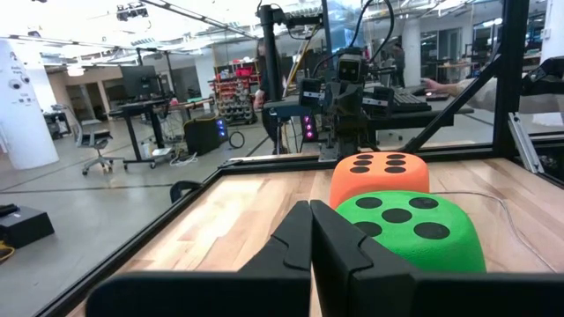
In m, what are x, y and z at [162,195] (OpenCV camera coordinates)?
(-1.482, 0.424, 3.460)

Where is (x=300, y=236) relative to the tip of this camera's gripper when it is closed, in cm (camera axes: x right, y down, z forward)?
(-0.6, 0.1, -3.5)

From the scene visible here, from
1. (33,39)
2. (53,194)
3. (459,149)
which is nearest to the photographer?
(459,149)

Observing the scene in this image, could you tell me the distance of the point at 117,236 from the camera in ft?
8.525

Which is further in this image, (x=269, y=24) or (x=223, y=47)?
(x=223, y=47)

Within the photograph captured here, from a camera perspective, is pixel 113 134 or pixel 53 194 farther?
pixel 113 134

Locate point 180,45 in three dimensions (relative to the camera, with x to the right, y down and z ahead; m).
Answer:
(-2.053, -2.281, 5.588)

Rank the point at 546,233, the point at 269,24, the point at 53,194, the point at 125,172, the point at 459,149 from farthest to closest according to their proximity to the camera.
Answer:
the point at 125,172 → the point at 53,194 → the point at 269,24 → the point at 459,149 → the point at 546,233

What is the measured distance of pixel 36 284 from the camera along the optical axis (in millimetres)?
2040

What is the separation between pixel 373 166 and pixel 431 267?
5.09 inches

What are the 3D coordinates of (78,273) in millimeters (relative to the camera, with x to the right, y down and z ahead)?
(-1535, 839, 2106)

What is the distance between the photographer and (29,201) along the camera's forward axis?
3.895 meters

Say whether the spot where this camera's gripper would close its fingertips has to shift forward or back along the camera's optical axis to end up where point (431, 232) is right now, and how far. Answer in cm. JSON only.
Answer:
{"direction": "forward", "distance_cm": 3.3}

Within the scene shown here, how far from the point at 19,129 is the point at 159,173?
285.3 cm

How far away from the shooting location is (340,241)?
2.85 inches

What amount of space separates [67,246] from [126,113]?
8.178ft

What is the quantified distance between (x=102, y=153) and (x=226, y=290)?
6434mm

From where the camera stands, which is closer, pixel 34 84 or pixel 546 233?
pixel 546 233

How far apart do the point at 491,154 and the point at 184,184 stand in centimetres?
74.9

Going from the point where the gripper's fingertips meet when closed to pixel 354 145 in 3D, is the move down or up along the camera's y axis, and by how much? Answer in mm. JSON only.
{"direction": "up", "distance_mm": 59}

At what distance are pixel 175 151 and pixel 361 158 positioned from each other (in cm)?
504.3

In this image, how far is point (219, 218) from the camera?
56.2 centimetres

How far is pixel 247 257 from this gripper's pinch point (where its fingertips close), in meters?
0.346

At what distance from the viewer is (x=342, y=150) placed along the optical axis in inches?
29.44

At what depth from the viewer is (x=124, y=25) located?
17.627ft

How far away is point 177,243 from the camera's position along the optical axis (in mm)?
492

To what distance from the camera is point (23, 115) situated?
197.43 inches
